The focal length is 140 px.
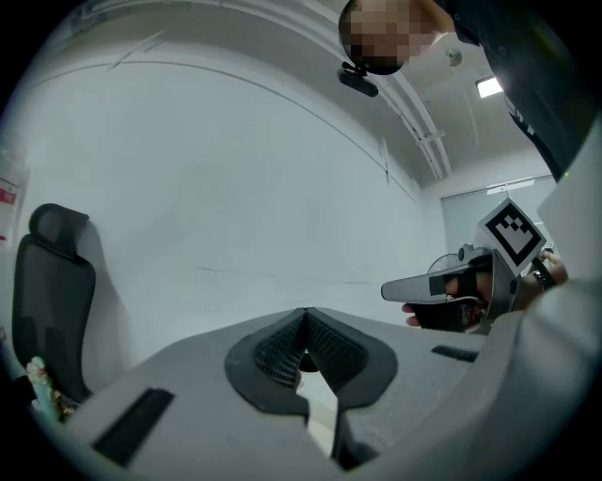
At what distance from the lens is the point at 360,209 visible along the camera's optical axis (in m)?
0.95

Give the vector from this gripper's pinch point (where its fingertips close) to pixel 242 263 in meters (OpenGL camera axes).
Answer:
(-0.245, -0.042, -0.424)

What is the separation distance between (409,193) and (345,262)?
5.280ft

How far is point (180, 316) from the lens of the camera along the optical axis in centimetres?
39.1

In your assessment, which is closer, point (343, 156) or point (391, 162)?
point (343, 156)

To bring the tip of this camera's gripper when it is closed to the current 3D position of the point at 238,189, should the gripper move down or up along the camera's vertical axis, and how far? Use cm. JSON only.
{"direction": "up", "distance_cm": 26.6}

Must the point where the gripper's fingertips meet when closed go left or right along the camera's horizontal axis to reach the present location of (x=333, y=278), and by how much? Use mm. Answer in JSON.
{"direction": "right", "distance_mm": 166}

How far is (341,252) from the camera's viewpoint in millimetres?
812

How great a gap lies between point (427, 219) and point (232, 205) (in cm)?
261.9

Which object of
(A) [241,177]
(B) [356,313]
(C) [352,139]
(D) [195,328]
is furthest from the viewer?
(C) [352,139]

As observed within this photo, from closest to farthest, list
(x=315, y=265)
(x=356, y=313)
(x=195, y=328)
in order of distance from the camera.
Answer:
(x=195, y=328) → (x=315, y=265) → (x=356, y=313)

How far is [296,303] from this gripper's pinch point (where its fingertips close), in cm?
58.1

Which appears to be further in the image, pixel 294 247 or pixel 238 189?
pixel 294 247

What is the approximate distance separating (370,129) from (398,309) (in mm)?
1969

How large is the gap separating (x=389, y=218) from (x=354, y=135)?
32.25 inches

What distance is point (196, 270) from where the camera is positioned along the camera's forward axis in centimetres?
44.5

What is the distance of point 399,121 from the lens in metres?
1.46

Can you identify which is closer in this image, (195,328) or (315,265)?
(195,328)

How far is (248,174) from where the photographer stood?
0.57 metres

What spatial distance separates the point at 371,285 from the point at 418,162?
2713 millimetres

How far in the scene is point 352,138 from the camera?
1034 mm

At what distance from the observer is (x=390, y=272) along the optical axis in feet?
3.62

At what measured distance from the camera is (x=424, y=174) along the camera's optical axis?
195.1cm

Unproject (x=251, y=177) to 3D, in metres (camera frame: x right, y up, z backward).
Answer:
(-0.223, 0.279, -0.582)

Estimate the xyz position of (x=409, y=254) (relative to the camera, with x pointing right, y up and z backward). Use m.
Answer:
(1.214, -0.164, -1.377)

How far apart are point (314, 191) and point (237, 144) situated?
1.493 ft

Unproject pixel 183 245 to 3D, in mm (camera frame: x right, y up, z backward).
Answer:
(-429, -22, -430)
